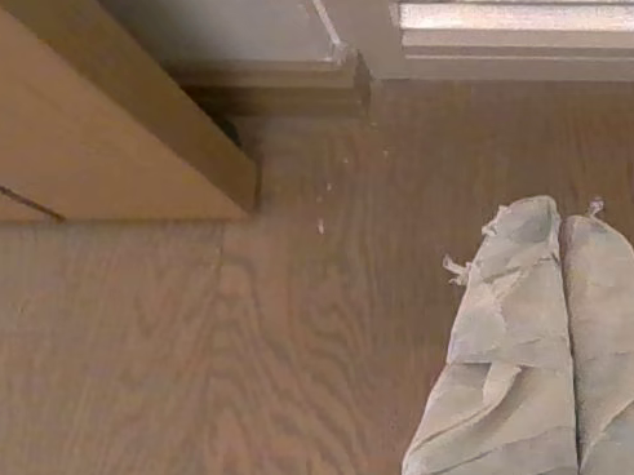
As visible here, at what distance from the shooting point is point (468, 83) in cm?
71.3

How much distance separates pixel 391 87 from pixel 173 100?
23.9cm

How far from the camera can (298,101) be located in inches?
28.16

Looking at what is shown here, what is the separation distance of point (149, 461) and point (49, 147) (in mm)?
284

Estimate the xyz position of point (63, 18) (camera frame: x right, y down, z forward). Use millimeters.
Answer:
(-115, -102, 421)

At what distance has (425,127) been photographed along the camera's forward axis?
28.04 inches

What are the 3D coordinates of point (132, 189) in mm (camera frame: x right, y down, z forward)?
(-126, -34, 629)

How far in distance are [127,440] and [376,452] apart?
20.5 cm

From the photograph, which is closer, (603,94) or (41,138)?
(41,138)

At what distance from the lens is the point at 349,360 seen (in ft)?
2.23

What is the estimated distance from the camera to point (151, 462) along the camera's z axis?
2.301ft

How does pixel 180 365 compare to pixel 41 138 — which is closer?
pixel 41 138

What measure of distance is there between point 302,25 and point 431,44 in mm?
114

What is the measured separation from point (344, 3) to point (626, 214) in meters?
0.28

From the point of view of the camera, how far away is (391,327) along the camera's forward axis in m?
0.68

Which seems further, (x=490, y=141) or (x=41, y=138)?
(x=490, y=141)

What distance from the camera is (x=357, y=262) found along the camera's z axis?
0.70 metres

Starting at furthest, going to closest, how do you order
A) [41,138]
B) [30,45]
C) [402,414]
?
[402,414]
[41,138]
[30,45]

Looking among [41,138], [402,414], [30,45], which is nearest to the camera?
[30,45]

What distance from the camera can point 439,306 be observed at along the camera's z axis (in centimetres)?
67.2

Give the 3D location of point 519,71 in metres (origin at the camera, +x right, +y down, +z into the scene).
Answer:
(0.172, -0.140, 0.690)

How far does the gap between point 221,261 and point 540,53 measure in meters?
0.32

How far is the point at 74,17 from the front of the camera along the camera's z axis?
0.43 meters
